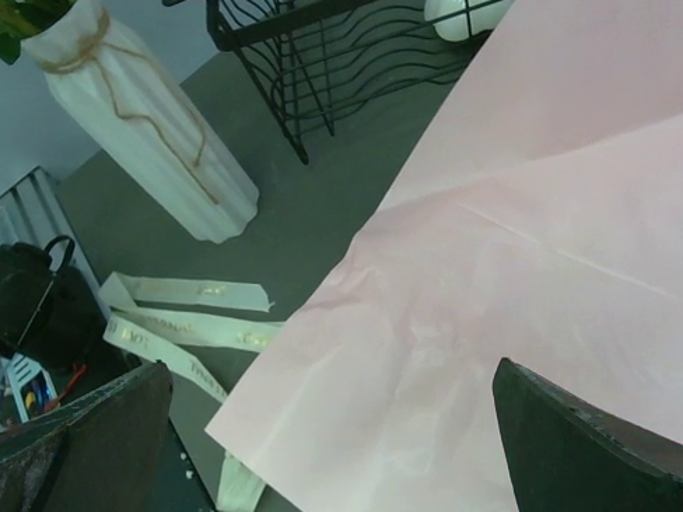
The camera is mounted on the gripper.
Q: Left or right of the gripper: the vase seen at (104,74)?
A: left
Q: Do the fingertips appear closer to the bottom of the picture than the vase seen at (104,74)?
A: yes
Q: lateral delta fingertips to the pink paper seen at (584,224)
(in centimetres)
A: 18.9 right
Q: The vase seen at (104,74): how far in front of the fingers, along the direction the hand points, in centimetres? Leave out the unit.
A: 28.5
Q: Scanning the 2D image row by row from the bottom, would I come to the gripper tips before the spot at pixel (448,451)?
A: no
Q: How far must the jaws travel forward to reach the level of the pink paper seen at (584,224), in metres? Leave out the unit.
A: 0.234
